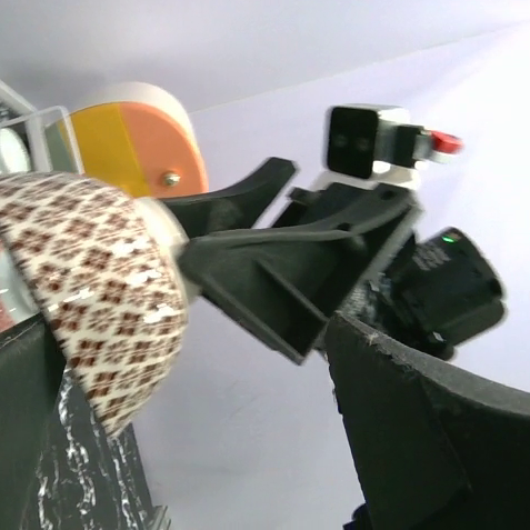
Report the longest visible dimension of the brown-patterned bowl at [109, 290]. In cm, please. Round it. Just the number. 8
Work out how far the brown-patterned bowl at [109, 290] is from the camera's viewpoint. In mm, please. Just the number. 135
